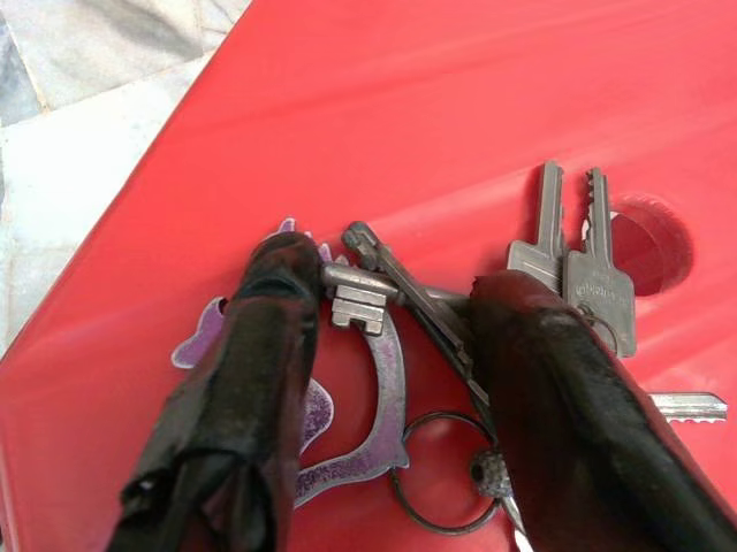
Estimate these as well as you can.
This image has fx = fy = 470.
From the camera's viewpoint, the closer of the point at (316, 222) and the point at (579, 47) is the point at (316, 222).
The point at (424, 495) is at a depth of 9.4 centimeters.
Seen from the camera, the point at (213, 351) lies at a depth of 6.5 centimeters.
Of the point at (525, 363) and the point at (732, 121), the lower depth value goes to the point at (525, 363).
